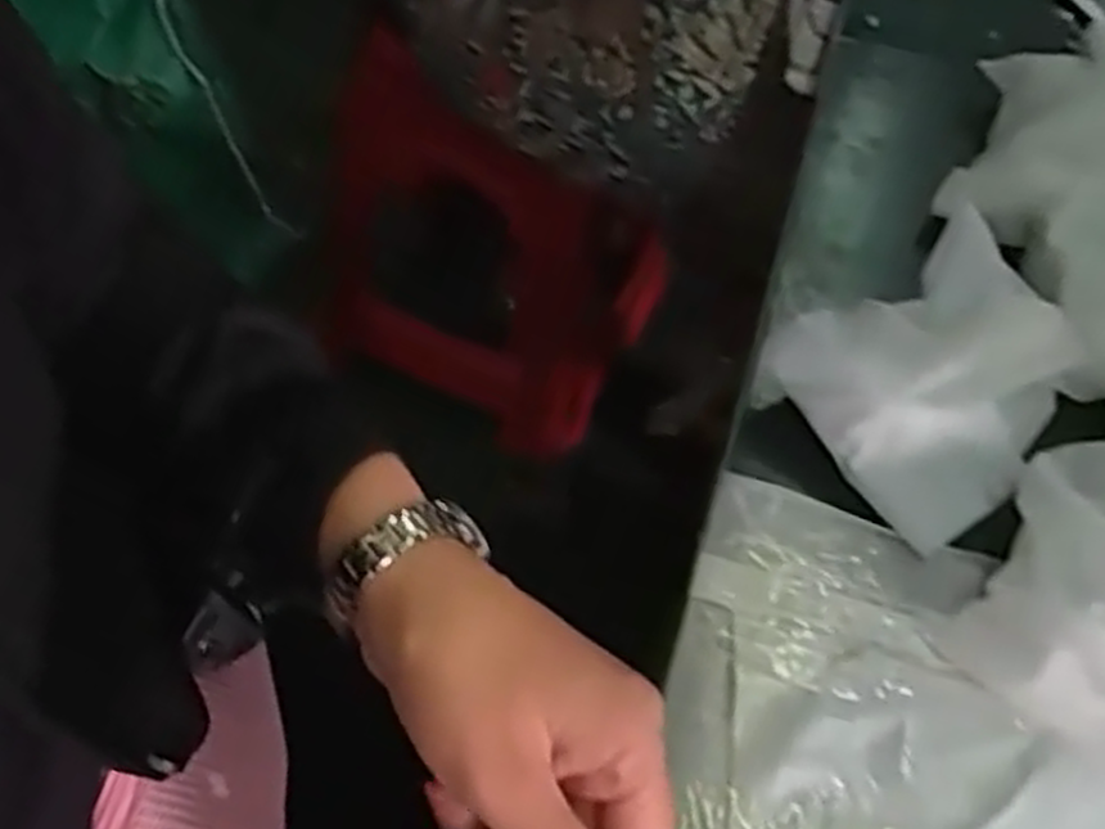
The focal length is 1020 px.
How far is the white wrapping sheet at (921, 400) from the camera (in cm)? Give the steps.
Endpoints: (797, 316), (970, 527)
Real span: about 11.3 cm
Span in the image = sqrt((970 - 797)^2 + (527 - 316)^2) = 273 px
Distance = focal length * real span / span in the image = 1020 * 11.3 / 273 = 42.2 cm
